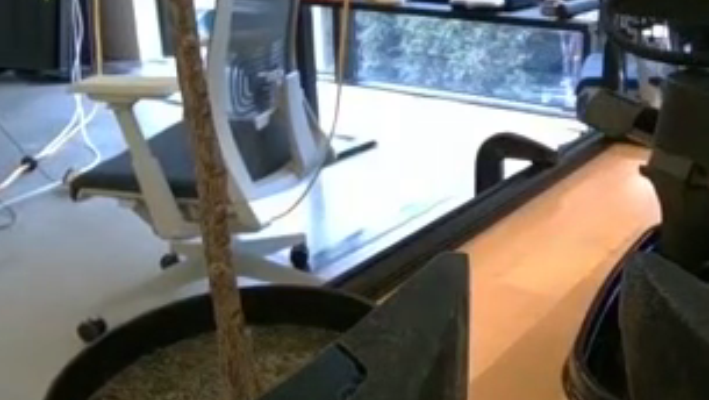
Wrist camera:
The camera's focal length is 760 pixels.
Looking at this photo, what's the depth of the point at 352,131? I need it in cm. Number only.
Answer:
363.5
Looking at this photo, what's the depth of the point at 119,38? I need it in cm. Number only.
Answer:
435.9
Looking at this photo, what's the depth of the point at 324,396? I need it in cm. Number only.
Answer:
6.7
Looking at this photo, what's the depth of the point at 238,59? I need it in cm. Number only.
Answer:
176.0
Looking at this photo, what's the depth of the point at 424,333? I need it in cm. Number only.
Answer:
7.8
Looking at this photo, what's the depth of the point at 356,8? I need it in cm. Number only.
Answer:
243.4
